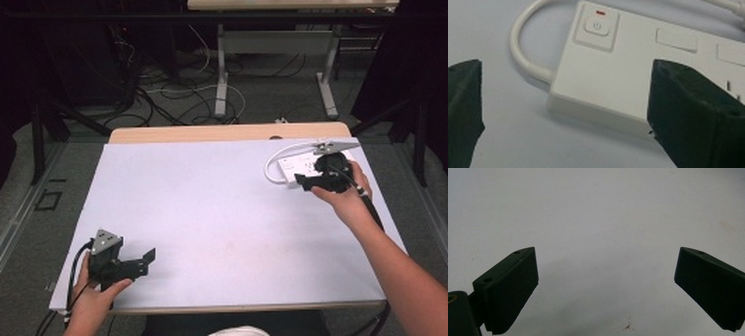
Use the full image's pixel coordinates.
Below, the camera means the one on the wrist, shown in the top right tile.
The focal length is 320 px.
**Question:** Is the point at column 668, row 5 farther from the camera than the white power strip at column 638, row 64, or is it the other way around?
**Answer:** The point at column 668, row 5.

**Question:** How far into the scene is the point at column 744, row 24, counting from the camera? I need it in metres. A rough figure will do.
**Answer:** 0.29 metres.

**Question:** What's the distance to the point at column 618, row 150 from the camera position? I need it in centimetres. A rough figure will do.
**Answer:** 22 centimetres.

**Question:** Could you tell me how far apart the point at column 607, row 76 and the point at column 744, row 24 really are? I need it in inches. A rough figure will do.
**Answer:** 5 inches.

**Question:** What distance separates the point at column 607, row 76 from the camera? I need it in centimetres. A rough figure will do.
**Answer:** 22 centimetres.

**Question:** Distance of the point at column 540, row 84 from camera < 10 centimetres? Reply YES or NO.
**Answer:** NO.

